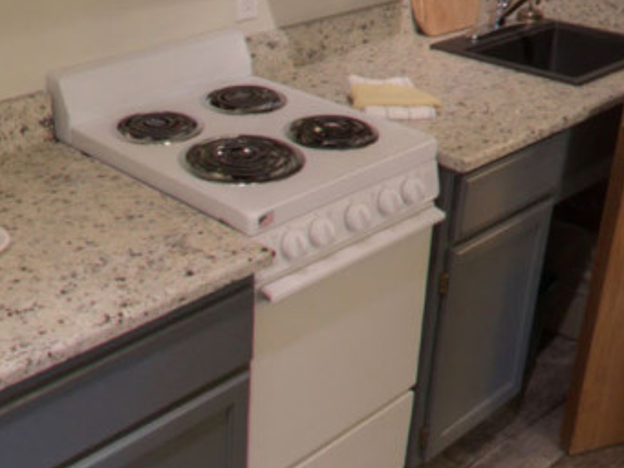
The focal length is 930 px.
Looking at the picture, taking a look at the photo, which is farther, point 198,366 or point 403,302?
point 403,302

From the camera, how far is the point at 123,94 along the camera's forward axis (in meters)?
1.91

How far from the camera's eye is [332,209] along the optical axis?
65.0 inches

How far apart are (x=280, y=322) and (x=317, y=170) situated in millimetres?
281

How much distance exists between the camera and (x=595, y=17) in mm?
2808

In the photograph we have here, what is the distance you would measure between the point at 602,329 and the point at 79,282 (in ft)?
4.39

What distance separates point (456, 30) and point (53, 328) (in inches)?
68.8

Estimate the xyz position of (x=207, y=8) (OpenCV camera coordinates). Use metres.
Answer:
(-0.24, -0.51, 2.09)

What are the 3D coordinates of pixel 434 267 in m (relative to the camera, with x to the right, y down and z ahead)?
(0.24, 0.07, 1.97)

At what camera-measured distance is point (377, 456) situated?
2085 mm

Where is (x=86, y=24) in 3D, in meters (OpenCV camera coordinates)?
(-0.46, -0.43, 1.84)

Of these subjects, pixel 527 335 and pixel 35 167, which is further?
pixel 527 335

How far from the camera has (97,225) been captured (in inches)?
59.5

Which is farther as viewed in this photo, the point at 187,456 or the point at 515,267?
the point at 515,267

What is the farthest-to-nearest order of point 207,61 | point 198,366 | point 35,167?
1. point 207,61
2. point 35,167
3. point 198,366

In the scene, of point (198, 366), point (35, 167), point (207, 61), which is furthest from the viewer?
point (207, 61)

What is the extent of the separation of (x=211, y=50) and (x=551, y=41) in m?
1.18

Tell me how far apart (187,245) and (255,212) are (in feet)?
0.41

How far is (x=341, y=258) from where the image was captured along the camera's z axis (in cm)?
169

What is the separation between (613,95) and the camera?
2209mm

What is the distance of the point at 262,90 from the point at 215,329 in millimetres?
764

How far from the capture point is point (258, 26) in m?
2.24

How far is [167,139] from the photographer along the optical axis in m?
1.78
